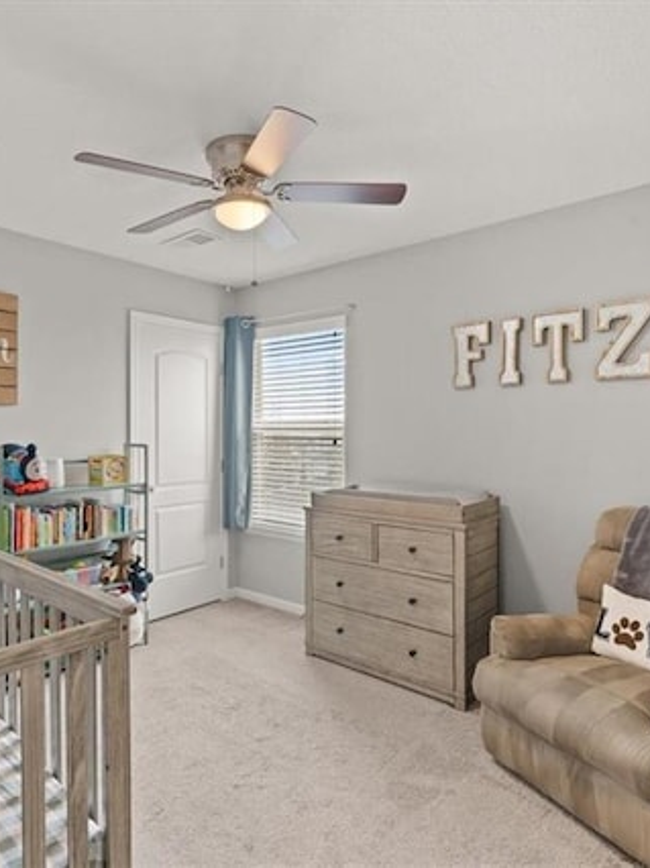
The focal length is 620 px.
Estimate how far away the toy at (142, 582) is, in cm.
379.2
